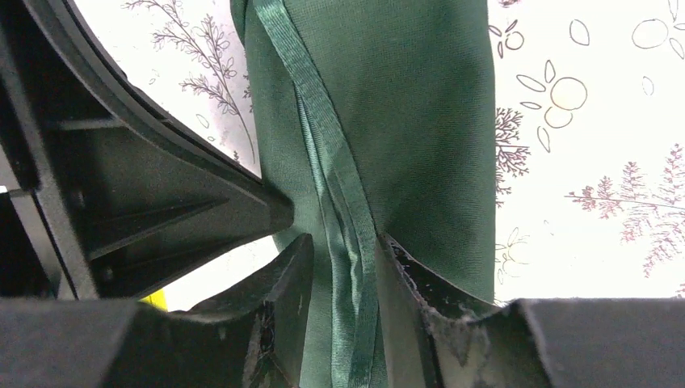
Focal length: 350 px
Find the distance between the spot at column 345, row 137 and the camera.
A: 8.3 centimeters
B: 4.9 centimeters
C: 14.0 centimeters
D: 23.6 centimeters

C: 14.0 centimeters

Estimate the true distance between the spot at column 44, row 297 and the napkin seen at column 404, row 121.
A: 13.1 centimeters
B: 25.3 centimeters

A: 13.1 centimeters

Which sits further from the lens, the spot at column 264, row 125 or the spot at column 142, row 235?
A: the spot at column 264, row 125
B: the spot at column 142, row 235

A: the spot at column 264, row 125

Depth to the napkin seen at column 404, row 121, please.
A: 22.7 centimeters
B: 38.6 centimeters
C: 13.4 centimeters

C: 13.4 centimeters

